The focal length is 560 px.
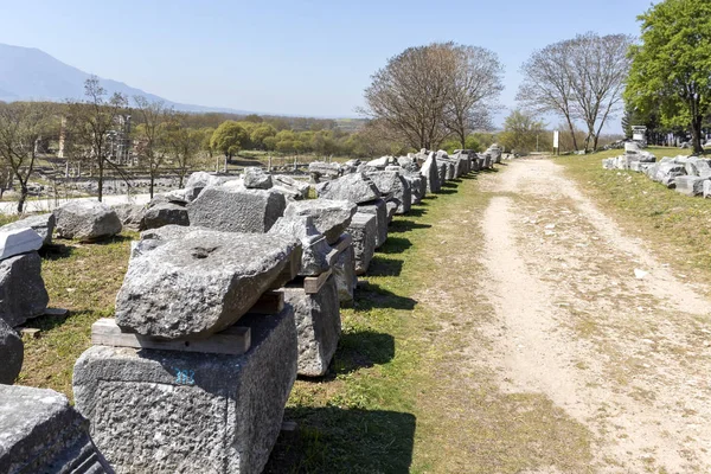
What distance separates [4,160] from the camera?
22297mm

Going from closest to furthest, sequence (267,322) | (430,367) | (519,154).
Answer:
(267,322)
(430,367)
(519,154)

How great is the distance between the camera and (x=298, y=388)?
486cm

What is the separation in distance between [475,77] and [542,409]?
34.8 metres

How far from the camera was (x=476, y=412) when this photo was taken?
4641 millimetres

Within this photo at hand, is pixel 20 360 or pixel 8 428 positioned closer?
pixel 8 428

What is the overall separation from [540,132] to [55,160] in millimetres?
40259

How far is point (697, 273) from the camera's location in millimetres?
8766

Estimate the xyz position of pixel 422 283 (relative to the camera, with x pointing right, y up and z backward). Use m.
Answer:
(0.99, -0.69, -8.31)

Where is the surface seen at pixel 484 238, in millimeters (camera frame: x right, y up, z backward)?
(2642, -37, -11555)

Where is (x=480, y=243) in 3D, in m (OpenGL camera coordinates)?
(2.47, -0.13, -11.12)

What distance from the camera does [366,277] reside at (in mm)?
8359

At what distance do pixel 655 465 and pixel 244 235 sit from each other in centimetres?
330

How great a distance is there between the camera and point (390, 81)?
1344 inches

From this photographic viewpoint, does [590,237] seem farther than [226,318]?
Yes

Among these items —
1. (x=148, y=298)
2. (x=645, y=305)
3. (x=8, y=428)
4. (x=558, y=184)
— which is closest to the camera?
(x=8, y=428)

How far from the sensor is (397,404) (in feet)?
15.4

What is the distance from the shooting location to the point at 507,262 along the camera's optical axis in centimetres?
962

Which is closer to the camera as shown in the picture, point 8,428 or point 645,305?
point 8,428

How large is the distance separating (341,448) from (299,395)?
2.76 feet

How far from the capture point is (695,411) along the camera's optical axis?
4680mm

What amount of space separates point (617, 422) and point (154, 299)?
376 centimetres

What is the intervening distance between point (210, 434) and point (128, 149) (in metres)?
32.2
